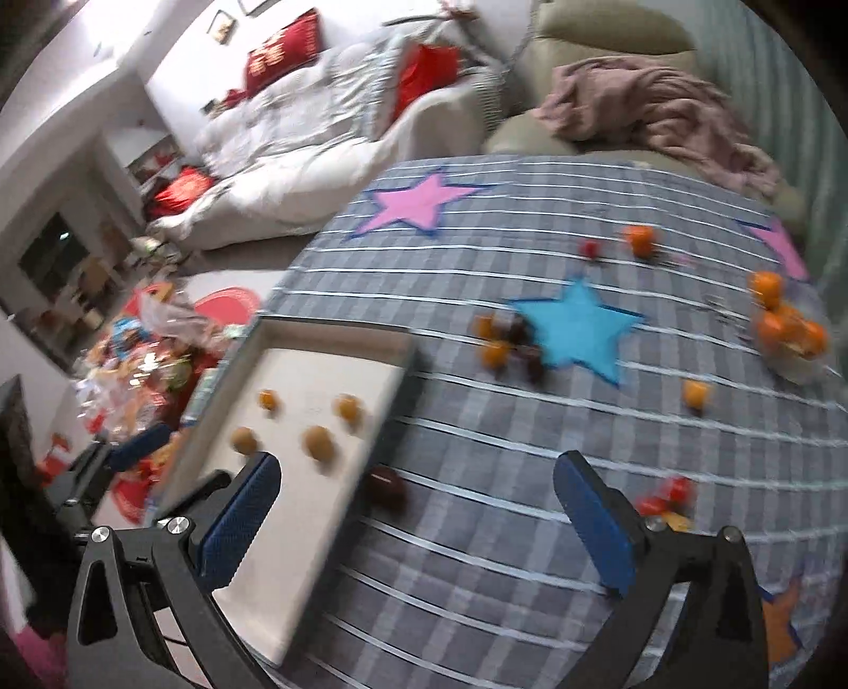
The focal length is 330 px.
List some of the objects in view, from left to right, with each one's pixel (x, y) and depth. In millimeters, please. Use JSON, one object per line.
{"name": "red cushion", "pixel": [191, 184], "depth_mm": 1800}
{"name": "small orange fruit", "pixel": [267, 399], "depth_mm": 292}
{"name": "white shallow box", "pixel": [285, 379], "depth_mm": 317}
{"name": "small orange fruit", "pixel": [484, 327], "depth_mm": 266}
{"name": "small orange fruit", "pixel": [494, 354], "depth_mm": 248}
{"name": "red cherry tomato", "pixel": [590, 248], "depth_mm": 284}
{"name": "small orange fruit", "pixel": [641, 238], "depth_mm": 259}
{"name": "red cherry tomato", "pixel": [649, 505], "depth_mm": 152}
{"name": "red cherry tomato", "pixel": [679, 489], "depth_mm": 146}

